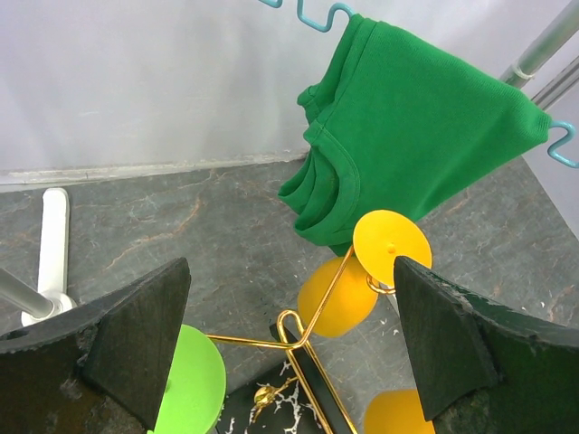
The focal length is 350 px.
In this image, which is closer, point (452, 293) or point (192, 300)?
point (452, 293)

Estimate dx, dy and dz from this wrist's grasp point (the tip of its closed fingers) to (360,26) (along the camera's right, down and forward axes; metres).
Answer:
(0.052, -0.163, 0.116)

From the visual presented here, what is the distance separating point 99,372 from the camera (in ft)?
0.26

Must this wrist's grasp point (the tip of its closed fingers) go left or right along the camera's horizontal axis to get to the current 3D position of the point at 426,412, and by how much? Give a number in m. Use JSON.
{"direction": "right", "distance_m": 0.045}

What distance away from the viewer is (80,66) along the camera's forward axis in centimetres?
40.7

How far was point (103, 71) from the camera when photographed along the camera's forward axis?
42.0 centimetres

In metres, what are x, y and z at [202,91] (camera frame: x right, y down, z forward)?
(-0.128, -0.172, 0.484)

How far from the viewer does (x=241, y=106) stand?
0.53 m

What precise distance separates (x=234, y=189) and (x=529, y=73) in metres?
0.45

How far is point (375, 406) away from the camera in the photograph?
14.66 inches

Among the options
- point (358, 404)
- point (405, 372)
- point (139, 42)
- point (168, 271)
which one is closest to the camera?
point (168, 271)

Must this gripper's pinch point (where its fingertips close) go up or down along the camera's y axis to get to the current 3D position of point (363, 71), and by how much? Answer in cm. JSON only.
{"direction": "up", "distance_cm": 13.5}

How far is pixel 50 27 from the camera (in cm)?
36.1

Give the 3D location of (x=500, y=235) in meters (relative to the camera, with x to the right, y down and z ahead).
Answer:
(0.417, 0.039, 0.709)

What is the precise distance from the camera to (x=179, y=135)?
549mm

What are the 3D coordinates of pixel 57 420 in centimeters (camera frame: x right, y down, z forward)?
(-4.6, 4.0, 6.8)

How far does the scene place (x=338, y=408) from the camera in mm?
242

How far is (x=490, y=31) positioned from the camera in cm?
54.4

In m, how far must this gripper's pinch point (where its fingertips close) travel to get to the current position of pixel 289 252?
0.44

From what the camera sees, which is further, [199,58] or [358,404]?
[358,404]

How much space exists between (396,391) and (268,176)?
0.41 metres

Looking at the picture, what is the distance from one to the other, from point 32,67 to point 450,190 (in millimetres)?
477

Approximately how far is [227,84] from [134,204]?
247 millimetres

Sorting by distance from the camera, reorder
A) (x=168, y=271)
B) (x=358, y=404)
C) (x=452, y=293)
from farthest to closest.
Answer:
(x=358, y=404), (x=168, y=271), (x=452, y=293)

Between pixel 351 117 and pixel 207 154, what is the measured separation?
35.6cm

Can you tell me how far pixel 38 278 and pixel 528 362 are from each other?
580 millimetres

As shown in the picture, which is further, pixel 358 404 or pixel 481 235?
pixel 481 235
